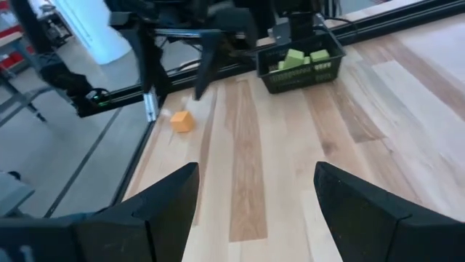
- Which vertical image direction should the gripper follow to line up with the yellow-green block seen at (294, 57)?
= up
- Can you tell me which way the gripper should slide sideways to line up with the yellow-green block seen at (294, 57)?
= right
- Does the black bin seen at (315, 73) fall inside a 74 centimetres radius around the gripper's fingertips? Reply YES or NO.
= YES.
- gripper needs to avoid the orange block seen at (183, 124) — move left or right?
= right
